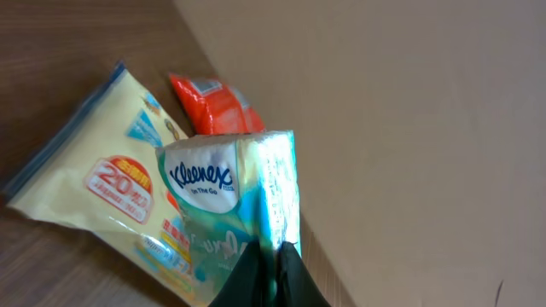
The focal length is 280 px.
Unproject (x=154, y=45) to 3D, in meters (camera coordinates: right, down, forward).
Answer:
(-0.120, -0.112, 0.286)

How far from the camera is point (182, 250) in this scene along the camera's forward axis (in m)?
0.178

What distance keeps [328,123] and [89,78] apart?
0.273m

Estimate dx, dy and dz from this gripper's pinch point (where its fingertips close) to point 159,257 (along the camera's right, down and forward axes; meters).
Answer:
(-0.066, 0.028, 0.070)

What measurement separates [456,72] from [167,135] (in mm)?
315

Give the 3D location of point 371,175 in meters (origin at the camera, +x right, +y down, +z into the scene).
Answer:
(0.143, 0.032, 0.392)

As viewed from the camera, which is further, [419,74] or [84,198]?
[419,74]

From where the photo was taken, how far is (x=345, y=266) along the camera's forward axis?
48.3cm

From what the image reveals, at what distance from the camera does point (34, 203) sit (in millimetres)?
123

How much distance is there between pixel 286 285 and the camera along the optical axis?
0.064 metres

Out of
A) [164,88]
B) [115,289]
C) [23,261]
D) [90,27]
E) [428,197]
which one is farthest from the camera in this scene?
[428,197]

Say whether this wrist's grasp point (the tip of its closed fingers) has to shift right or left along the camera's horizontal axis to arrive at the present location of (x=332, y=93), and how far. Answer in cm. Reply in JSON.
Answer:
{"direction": "right", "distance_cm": 8.0}

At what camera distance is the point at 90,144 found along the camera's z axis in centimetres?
15.1

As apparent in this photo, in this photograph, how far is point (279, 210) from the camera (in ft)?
0.287

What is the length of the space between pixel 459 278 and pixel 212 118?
44.5 centimetres

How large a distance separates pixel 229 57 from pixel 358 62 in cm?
16.7

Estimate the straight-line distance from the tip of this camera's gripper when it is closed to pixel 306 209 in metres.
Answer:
0.367

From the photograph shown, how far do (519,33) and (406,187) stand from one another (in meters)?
0.210

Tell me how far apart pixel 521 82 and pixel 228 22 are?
0.343 meters

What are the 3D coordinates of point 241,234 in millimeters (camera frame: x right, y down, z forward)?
(-9, 26, 89)

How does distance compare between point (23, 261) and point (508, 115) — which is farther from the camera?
point (508, 115)

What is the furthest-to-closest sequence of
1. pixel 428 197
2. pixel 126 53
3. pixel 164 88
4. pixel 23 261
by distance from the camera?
pixel 428 197, pixel 164 88, pixel 126 53, pixel 23 261

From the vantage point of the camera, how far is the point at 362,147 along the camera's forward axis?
0.377 m

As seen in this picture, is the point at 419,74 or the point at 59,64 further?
the point at 419,74

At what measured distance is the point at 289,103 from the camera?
1.238 ft

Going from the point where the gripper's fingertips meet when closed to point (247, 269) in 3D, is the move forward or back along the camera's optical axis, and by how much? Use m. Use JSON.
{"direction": "back", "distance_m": 0.024}

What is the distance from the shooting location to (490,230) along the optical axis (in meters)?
0.382
